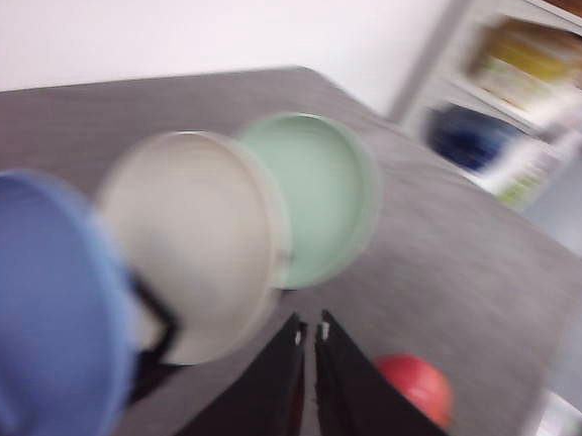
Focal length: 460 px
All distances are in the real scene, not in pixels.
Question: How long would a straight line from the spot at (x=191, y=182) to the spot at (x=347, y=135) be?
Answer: 18.7 centimeters.

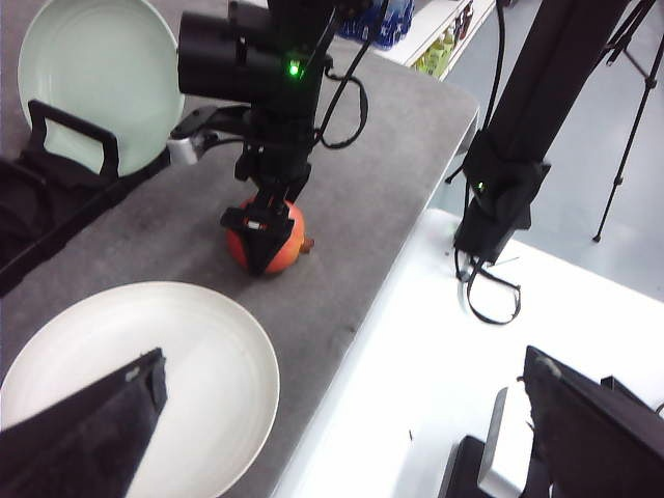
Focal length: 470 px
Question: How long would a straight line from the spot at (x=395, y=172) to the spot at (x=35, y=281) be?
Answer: 45.4 centimeters.

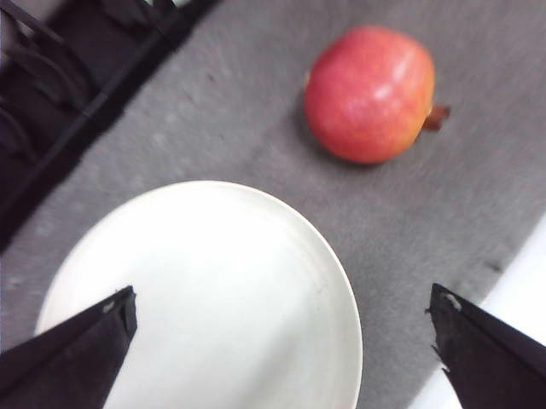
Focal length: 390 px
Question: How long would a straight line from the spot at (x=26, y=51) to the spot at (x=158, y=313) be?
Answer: 24.2 centimeters.

